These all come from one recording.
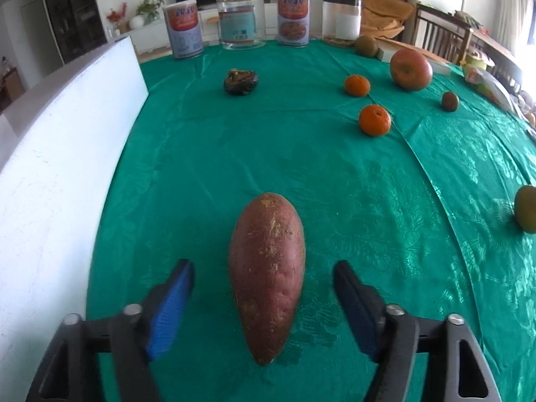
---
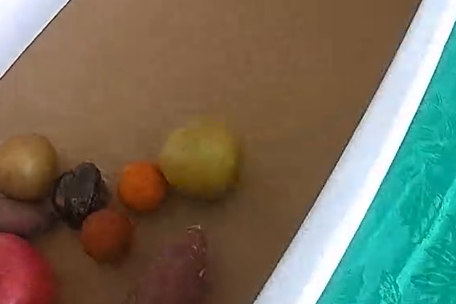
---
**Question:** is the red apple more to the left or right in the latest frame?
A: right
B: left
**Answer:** B

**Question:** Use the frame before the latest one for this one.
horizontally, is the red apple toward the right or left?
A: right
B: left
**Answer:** A

